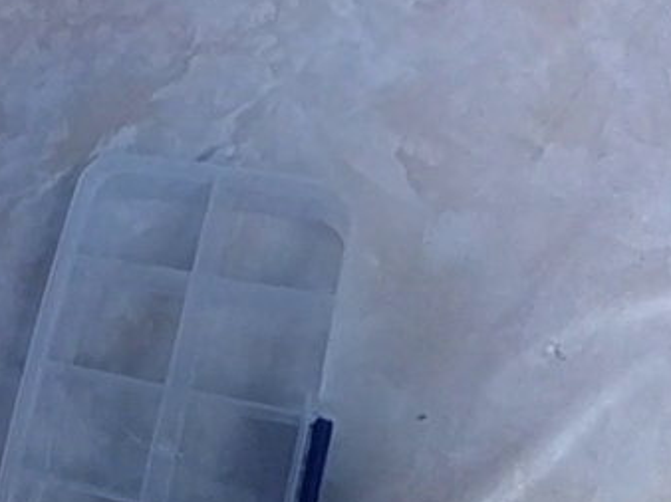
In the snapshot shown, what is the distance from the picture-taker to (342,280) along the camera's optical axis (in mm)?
169

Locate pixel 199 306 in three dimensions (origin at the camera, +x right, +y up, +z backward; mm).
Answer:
(-33, -13, -167)

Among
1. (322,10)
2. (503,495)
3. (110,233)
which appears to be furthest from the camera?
(322,10)

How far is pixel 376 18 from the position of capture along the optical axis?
197 mm

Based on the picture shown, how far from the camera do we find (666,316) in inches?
6.56

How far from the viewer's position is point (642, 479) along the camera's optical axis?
15.3cm

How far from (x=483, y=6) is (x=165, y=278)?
121 millimetres

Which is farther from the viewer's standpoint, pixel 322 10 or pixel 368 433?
pixel 322 10

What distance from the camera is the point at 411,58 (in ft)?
0.629

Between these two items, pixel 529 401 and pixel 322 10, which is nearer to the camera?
pixel 529 401

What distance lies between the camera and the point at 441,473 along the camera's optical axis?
15.3 centimetres

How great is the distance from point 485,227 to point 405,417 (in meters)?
0.052

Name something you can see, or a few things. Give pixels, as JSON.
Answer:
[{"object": "clear organizer box", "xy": [171, 471]}]

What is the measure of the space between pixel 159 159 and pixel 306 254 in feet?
0.155

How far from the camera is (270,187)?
0.178 metres

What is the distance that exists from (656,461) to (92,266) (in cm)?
14.9

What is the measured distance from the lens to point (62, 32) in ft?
0.643

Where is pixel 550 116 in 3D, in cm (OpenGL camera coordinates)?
(6.0, 3.7, -18.6)
